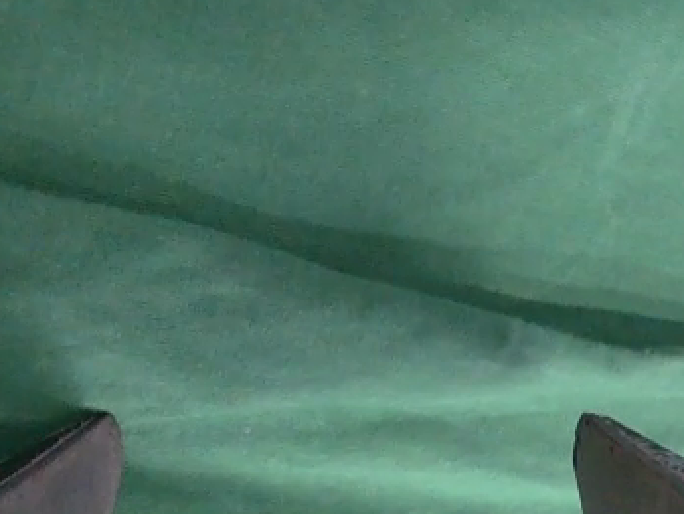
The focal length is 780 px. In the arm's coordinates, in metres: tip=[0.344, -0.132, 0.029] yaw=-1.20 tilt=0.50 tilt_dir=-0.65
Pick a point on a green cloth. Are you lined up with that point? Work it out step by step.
Green cloth: pixel (339, 171)
Going straight down, the gripper lands at: (330, 413)
Error right in the image ≈ 0.004 m
Error up in the image ≈ 0.050 m
Image right, in the arm's axes = (cos(yaw), sin(yaw)) = (cos(-1.20), sin(-1.20)) = (0.362, -0.932)
Image up, in the arm's axes = (-sin(yaw), cos(yaw)) = (0.932, 0.362)
Move = error right × image right + error up × image up = 0.004 × (0.362, -0.932) + 0.050 × (0.932, 0.362) = (0.048, 0.014) m
New position = tip + move = (0.344, -0.132) + (0.048, 0.014) = (0.392, -0.118) m
Distance to move = √(0.048² + 0.014²) = 0.050 m
Lined up (within 0.02 m)? 0.050 ≥ 0.02, so no
